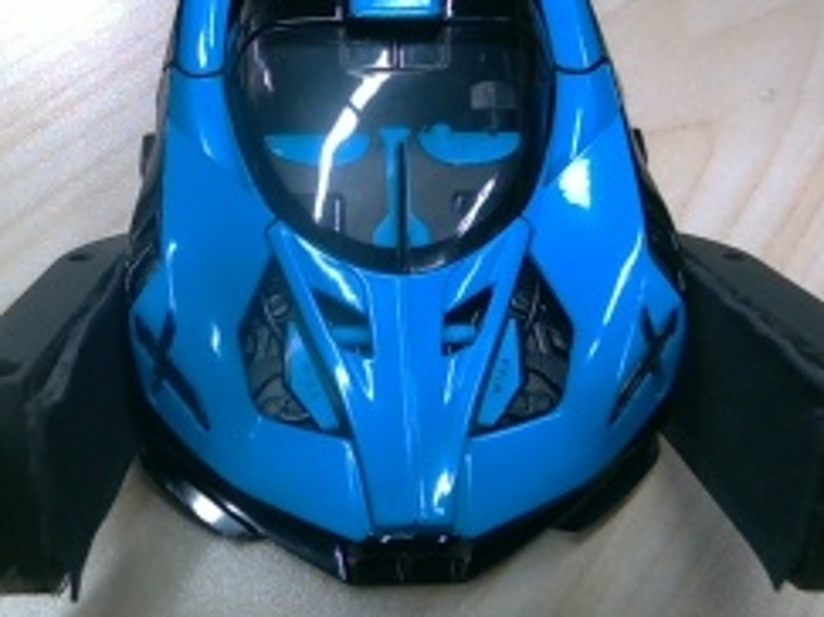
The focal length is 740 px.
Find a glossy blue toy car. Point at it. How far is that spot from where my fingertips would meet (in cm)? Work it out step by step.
Where the fingertips would meet: pixel (388, 283), depth ≈ 11.4 cm
Glossy blue toy car: pixel (401, 262), depth ≈ 7.6 cm
Forward = object depth - fingertip depth = 7.6 - 11.4 = -3.8 cm
Right of the fingertips ≈ -0.2 cm
Down from the fingertips ≈ -0.5 cm
Straight-line distance = sqrt(forward^2 + right^2 + down^2) = sqrt((-3.8)^2 + (-0.2)^2 + (-0.5)^2) = 3.8 cm
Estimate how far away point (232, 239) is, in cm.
7.9
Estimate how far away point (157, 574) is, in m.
0.09
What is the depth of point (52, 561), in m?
0.07
